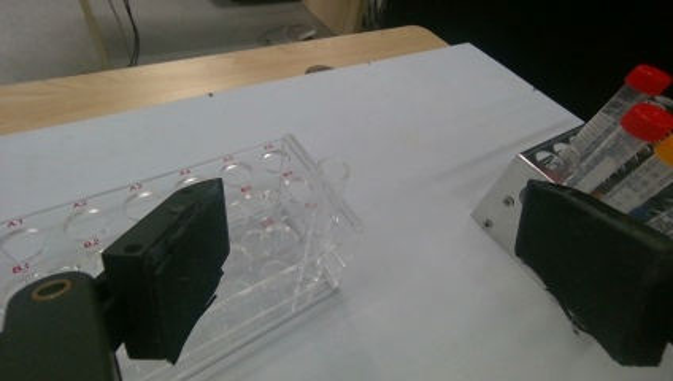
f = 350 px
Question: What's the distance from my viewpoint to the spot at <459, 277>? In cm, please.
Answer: 25.3 cm.

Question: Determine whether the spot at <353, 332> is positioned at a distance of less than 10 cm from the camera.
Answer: No.

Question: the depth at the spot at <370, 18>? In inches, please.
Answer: 69.4 in.

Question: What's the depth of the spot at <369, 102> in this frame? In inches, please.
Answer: 14.9 in.

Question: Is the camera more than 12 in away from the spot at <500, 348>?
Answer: No.

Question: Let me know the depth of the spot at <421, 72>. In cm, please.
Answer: 44.0 cm.

